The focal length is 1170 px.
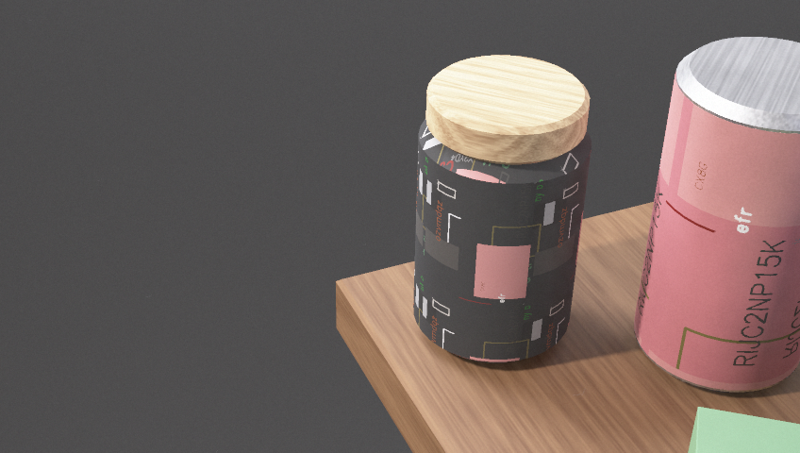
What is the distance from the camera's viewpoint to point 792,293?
1.384 ft

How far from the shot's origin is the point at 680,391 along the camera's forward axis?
452 mm

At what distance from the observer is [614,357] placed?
0.467 m

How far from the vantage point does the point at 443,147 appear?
41.9 centimetres

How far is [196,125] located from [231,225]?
29.4 centimetres

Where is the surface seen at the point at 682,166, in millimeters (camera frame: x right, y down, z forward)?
(99, -21, 411)

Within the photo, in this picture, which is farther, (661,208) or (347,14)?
(347,14)

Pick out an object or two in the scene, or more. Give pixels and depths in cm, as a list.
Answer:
- jar (499, 206): 41.4 cm

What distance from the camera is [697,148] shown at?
40.1 centimetres

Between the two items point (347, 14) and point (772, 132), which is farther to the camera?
point (347, 14)

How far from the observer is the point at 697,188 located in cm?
40.8

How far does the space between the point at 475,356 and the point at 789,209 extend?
12.9cm

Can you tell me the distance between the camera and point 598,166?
71.54 inches

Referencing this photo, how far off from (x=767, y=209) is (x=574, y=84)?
82 millimetres

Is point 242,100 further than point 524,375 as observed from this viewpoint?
Yes

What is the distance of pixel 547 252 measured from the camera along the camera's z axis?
1.411ft

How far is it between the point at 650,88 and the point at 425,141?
1673 mm

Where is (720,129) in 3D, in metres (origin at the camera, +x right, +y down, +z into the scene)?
(0.107, -0.032, 0.391)
